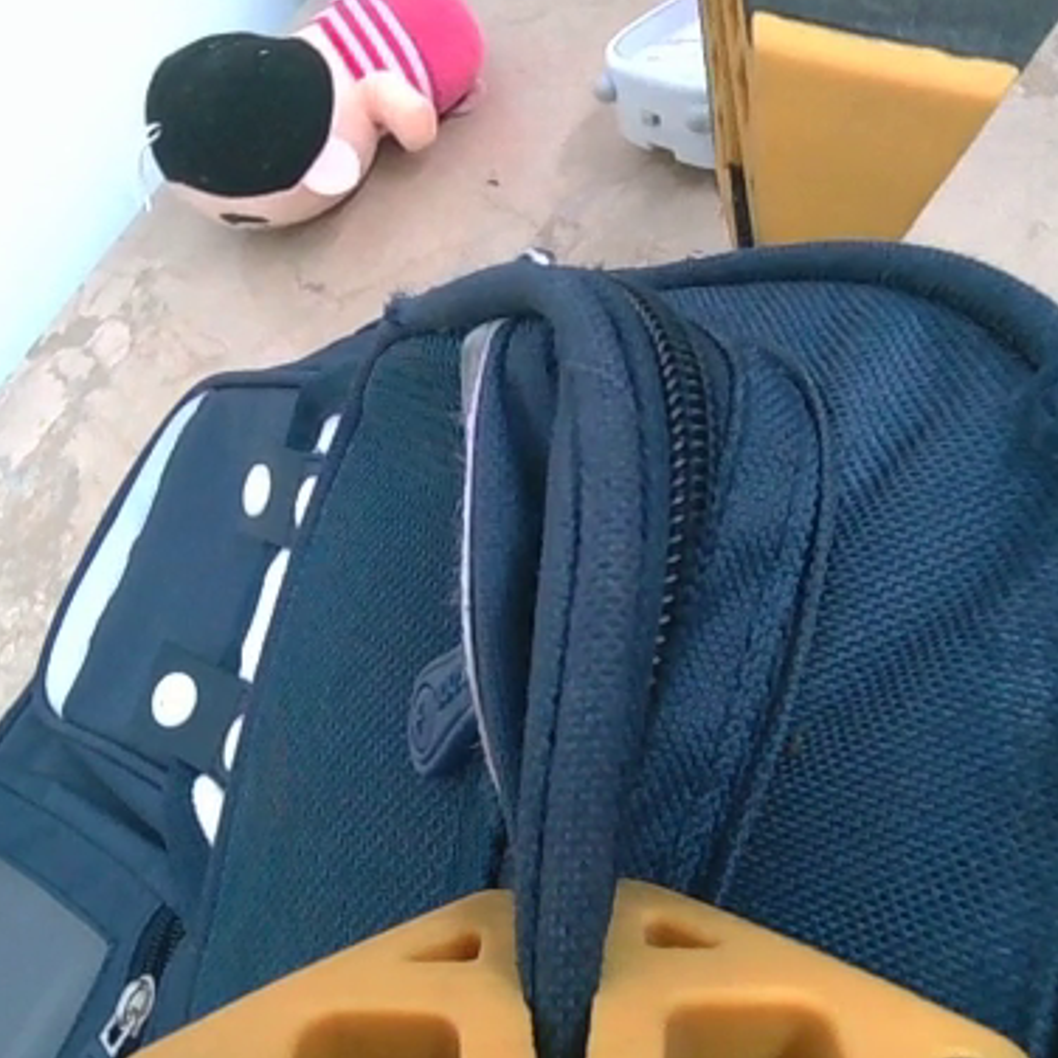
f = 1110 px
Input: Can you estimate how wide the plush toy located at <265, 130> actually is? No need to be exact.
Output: 79 mm
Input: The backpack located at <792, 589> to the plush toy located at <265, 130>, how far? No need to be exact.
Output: 465 mm
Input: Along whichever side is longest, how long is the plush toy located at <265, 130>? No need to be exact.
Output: 176 mm
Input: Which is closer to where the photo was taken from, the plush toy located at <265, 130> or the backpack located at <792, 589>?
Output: the backpack
